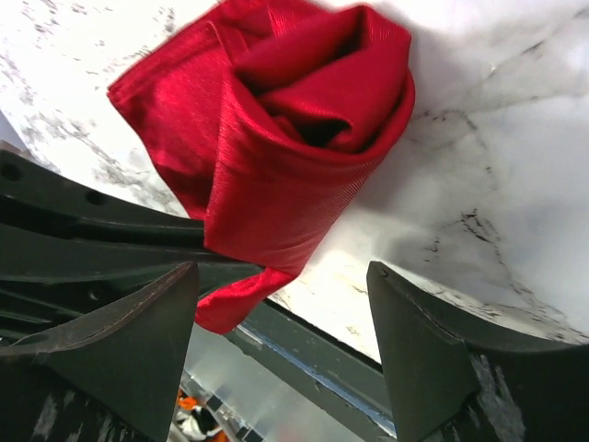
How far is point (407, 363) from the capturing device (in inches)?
3.88

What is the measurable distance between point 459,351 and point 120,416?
0.253 ft

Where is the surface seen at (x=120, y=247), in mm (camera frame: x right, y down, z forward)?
(-78, 11, 159)

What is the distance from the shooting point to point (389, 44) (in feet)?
0.303

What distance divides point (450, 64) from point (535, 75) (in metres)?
0.020

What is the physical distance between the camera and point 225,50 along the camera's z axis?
12.9 cm

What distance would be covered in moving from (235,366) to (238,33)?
1.426ft

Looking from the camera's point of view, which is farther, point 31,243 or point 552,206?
point 31,243

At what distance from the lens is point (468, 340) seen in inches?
2.73

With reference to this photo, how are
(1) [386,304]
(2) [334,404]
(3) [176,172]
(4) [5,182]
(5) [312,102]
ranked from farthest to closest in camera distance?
(2) [334,404] > (3) [176,172] > (4) [5,182] > (1) [386,304] > (5) [312,102]

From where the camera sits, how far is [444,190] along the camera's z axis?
0.116 metres

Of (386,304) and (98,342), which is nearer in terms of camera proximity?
(98,342)

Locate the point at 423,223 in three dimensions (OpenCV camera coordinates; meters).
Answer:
(0.046, 0.000, 0.130)

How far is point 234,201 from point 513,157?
0.265 ft

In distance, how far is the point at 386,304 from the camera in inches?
4.75

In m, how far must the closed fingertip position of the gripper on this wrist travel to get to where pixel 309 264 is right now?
0.052

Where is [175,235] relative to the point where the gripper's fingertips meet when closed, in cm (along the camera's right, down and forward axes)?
(-5.3, -1.4, 2.6)

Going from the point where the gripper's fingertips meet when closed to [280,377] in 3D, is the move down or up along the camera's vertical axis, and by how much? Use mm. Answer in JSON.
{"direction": "down", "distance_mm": 134}

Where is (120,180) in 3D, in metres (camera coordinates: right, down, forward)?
(-0.163, -0.039, 0.331)

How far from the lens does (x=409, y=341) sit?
96mm

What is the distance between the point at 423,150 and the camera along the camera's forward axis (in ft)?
0.370

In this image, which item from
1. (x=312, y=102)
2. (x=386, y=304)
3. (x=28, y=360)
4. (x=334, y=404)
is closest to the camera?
(x=28, y=360)

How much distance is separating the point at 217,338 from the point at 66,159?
0.275 m

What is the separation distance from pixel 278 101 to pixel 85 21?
18.0 centimetres

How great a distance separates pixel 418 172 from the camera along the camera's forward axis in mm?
119

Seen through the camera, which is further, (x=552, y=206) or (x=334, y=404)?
(x=334, y=404)

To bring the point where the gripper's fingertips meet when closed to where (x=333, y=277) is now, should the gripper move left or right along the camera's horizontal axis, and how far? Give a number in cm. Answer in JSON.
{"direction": "right", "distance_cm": 2.5}
